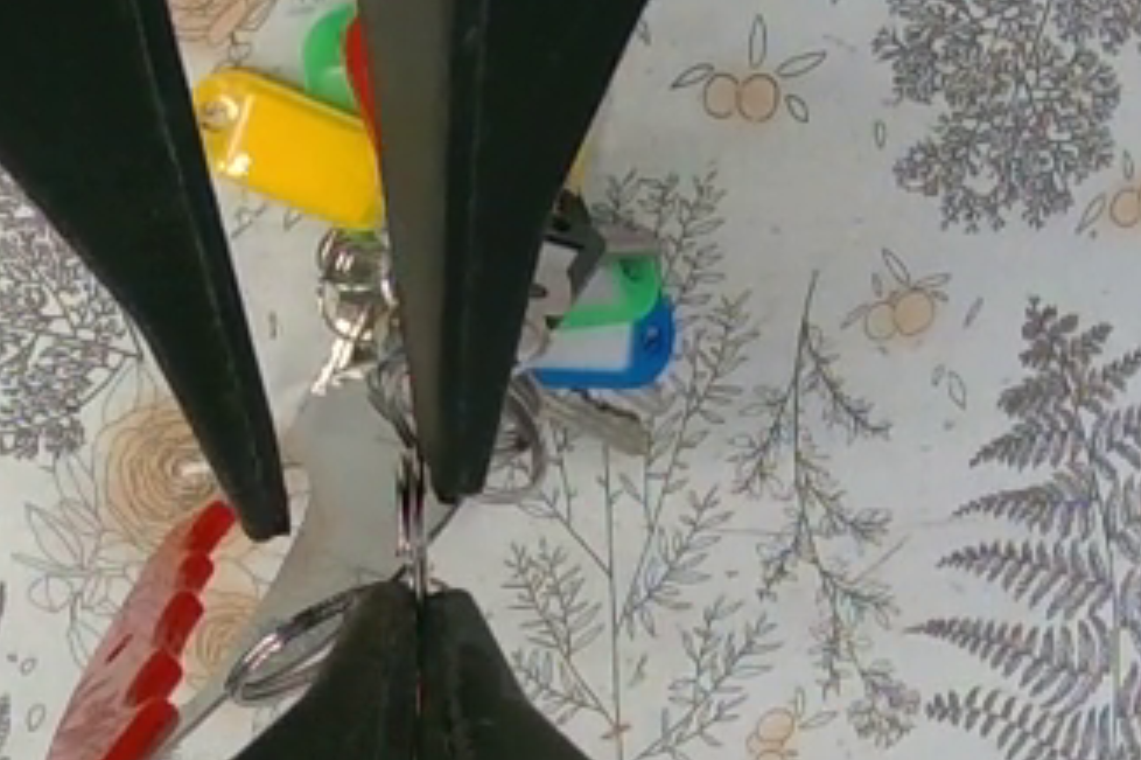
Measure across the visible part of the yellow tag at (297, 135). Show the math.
Real size ≈ 2.1 cm
Endpoints: (270, 197), (313, 101)
Apparent size = √((313 - 270)² + (197 - 101)²) = 105 px
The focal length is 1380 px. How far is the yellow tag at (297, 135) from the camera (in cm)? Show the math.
Distance from the camera = focal length × real size / apparent size = 1380 × 2.1 / 105 = 27.6 cm
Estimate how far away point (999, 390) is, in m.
0.312
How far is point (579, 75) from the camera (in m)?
0.101
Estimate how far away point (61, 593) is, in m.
0.307
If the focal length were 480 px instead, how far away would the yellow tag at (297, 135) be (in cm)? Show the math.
Distance from the camera = focal length × real size / apparent size = 480 × 2.1 / 105 = 9.6 cm
